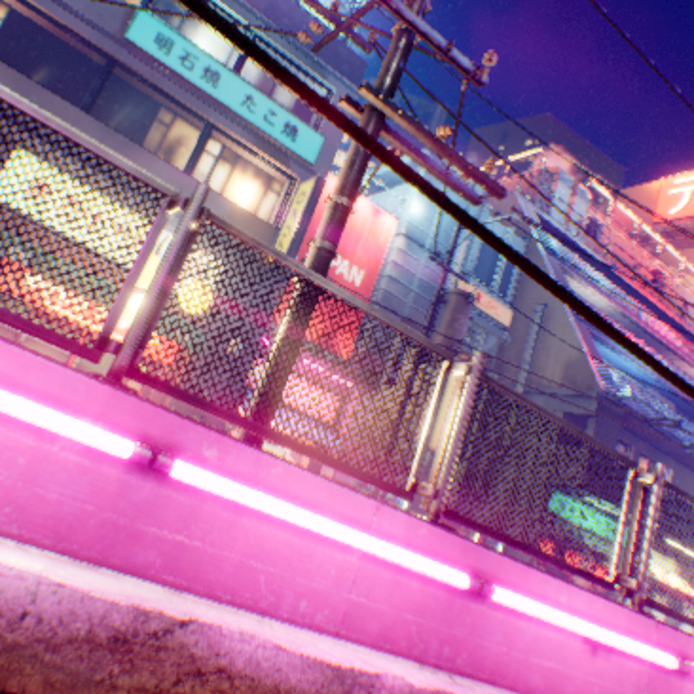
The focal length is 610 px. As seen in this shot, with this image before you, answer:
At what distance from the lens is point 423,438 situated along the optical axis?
15.6ft

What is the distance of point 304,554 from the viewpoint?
3.57 m

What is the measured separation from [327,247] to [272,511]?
2.34 metres

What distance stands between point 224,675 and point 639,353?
2112 millimetres

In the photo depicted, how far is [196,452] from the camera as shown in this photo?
3.19 metres

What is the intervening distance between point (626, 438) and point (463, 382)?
21.5 metres

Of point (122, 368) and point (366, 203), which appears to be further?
point (366, 203)

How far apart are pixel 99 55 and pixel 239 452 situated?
43.8 ft

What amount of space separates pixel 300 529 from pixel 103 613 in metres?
1.33

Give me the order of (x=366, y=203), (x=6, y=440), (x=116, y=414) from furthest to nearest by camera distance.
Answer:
(x=366, y=203), (x=116, y=414), (x=6, y=440)

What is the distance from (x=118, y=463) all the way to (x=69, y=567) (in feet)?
1.78

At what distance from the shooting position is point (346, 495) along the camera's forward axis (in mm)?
3741

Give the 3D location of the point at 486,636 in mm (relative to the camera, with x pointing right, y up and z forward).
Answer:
(870, -1861, 4387)

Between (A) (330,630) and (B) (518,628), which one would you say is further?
(B) (518,628)

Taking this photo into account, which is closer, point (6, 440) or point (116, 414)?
point (6, 440)

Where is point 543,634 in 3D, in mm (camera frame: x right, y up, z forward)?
(1317, -1960, 4706)

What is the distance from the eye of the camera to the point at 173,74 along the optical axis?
13.7 metres

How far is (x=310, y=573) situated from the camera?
359cm

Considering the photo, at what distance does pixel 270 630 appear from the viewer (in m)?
3.02

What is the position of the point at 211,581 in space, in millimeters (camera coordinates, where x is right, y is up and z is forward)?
(-723, -1195, 3242)

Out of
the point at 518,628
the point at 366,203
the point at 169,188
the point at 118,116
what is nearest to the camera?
the point at 169,188

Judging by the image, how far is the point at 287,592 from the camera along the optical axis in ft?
11.5

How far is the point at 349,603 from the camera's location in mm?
3750
